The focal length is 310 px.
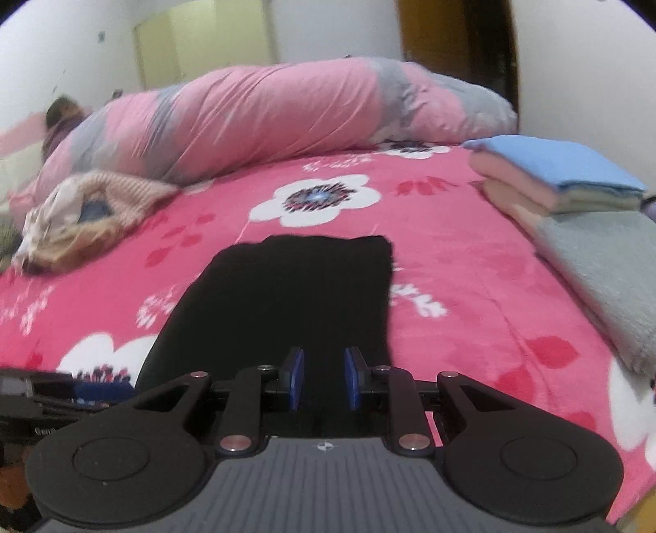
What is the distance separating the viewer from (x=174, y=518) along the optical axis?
34 millimetres

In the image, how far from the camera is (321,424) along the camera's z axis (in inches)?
6.65

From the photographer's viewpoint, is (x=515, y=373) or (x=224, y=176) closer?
(x=515, y=373)

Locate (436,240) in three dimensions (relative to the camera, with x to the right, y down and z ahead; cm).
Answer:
(14.8, -5.7, 39.3)

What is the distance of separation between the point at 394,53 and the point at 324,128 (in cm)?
197.2

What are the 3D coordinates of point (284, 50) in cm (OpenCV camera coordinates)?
(-33.5, -186.9, 193.6)

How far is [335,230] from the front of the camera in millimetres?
457

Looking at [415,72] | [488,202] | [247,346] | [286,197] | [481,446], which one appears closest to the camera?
[481,446]

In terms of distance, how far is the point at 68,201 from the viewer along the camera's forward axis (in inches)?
18.93

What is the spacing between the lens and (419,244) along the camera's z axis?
1.280 ft

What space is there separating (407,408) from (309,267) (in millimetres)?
269

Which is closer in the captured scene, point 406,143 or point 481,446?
point 481,446

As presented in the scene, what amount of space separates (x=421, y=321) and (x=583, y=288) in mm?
181

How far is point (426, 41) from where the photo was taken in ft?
5.485

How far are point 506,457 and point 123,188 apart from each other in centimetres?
78.9

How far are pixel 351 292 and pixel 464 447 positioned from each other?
0.236 meters

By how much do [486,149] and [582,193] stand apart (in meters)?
0.201

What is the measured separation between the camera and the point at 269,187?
0.662m

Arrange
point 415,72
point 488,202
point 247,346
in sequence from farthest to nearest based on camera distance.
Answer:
1. point 415,72
2. point 488,202
3. point 247,346

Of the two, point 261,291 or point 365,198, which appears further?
point 365,198

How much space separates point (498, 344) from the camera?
0.749ft

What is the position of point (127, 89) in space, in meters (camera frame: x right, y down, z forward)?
(-1.436, -1.396, 1.538)

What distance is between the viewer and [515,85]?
1.431 meters
